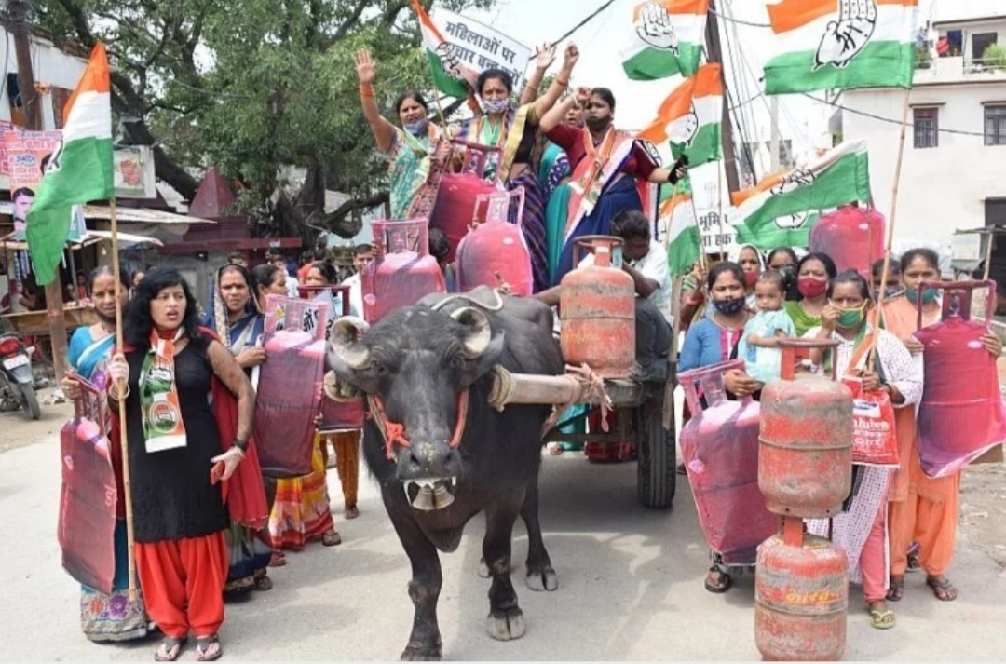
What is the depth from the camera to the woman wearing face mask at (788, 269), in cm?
539.1
